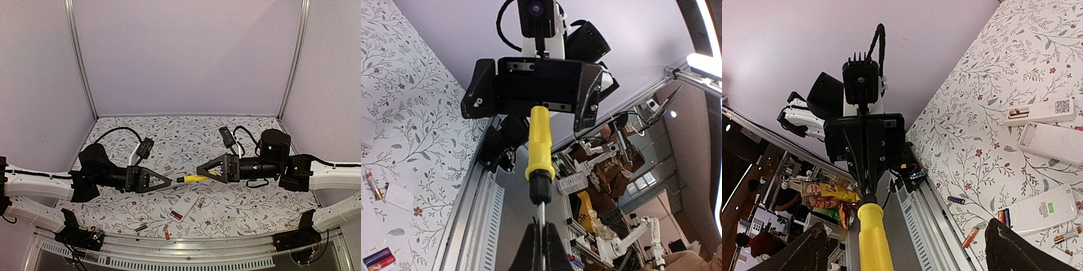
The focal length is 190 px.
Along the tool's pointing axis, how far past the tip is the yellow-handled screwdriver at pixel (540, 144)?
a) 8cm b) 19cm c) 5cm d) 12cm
c) 5cm
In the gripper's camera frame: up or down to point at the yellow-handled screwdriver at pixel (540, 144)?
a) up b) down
a) up
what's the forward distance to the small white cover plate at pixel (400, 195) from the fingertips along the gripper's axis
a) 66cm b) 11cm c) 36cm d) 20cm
b) 11cm
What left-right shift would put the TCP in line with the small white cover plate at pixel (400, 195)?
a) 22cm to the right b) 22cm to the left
b) 22cm to the left
